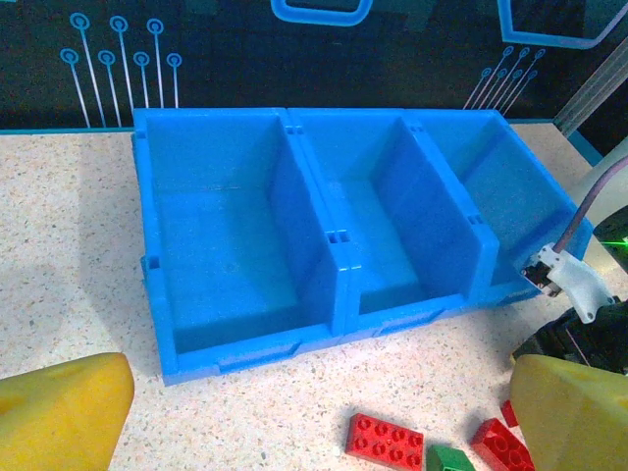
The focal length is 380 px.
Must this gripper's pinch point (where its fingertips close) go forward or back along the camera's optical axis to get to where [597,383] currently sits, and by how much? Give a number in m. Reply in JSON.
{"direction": "back", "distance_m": 0.020}

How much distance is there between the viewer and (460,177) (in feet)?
1.901

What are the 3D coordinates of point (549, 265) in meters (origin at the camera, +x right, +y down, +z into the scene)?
(0.225, 0.029, 0.360)

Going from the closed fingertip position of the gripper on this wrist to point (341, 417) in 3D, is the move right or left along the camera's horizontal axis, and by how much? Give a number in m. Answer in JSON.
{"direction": "right", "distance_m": 0.025}

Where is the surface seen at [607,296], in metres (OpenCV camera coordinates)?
(0.271, 0.057, 0.348)

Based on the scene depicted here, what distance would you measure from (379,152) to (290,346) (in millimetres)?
287

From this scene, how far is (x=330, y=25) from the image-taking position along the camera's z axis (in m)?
0.488

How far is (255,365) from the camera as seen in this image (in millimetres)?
336

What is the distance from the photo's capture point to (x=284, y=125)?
39.5 cm

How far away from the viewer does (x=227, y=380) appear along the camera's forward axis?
0.346 metres

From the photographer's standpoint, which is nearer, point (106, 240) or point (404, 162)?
point (106, 240)

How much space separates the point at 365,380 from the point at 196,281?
7.74 inches

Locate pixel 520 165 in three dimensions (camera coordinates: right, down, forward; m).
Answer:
(0.267, -0.090, 0.491)

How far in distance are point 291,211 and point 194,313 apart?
140mm

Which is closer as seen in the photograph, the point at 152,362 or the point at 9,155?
the point at 152,362

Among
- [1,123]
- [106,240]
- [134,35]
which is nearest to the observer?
[106,240]

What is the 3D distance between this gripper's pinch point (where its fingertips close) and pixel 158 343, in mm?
217

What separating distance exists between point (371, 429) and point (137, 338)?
0.226 m

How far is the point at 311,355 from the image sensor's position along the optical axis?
1.238 feet

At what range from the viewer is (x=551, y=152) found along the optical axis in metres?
0.713

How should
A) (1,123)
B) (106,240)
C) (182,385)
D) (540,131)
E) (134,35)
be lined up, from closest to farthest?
(182,385) < (106,240) < (134,35) < (1,123) < (540,131)

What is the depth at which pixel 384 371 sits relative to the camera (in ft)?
1.266

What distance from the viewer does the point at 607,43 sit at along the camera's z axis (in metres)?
0.675

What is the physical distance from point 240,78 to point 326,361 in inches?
14.83

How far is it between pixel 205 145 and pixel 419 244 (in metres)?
0.267

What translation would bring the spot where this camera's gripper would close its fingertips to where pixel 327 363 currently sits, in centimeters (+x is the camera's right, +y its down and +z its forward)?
(1.2, 9.3, 28.4)

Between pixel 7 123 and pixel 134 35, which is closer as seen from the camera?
pixel 134 35
